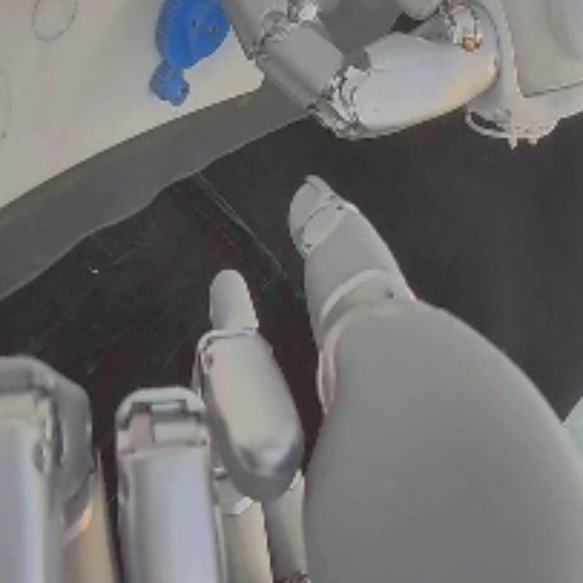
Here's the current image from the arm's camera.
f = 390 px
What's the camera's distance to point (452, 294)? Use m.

0.865

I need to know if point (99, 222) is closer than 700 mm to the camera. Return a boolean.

True

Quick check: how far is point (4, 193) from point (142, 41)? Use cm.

10.5

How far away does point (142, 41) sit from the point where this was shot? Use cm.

21.2

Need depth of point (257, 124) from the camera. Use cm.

48.0

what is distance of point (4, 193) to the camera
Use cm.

18.7

